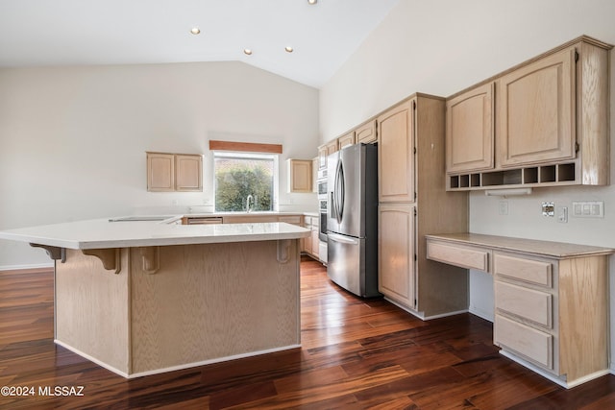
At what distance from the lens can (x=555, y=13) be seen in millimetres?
1984

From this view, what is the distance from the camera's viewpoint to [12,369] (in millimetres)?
1844

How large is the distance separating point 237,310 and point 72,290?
48.6 inches

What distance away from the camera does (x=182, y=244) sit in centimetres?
168

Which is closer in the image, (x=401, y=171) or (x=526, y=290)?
(x=526, y=290)

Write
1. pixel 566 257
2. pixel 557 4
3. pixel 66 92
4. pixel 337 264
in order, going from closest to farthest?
1. pixel 566 257
2. pixel 557 4
3. pixel 337 264
4. pixel 66 92

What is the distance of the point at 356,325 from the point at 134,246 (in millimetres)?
1867

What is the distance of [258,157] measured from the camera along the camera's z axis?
19.3 feet

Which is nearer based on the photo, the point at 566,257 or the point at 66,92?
the point at 566,257

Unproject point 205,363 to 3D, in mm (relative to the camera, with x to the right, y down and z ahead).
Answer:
(-687, 1064, 1897)

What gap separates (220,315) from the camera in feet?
6.34

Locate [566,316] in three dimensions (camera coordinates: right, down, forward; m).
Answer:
(1.49, 0.64, 1.63)

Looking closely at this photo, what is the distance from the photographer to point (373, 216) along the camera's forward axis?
10.3 feet

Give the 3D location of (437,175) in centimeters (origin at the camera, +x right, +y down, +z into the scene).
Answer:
(121, -28, 262)

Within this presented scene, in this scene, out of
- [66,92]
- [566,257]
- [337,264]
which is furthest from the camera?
[66,92]

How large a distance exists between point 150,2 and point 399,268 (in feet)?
14.2

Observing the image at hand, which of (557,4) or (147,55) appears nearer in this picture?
(557,4)

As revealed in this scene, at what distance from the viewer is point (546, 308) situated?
1659mm

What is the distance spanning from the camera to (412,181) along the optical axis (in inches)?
101

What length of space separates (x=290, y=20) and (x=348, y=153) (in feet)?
7.42

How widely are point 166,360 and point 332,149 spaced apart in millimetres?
3239

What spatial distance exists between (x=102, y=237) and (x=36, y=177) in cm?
454

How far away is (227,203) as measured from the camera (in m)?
5.71
